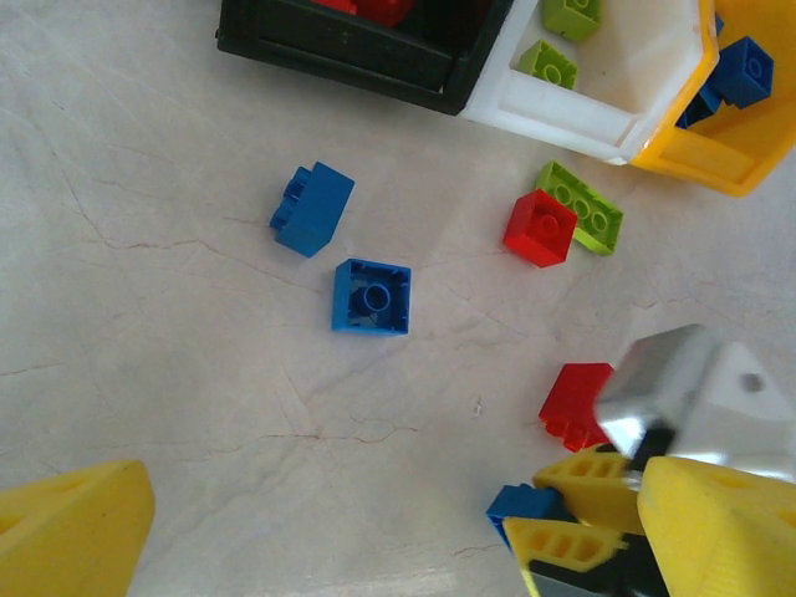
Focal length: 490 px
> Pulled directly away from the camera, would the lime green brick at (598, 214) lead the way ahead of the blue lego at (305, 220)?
yes
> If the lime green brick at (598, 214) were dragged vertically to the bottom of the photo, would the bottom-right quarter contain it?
yes
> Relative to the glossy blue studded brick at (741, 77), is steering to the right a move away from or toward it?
toward
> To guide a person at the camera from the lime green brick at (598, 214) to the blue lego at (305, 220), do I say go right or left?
left
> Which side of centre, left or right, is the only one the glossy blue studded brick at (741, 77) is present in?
right
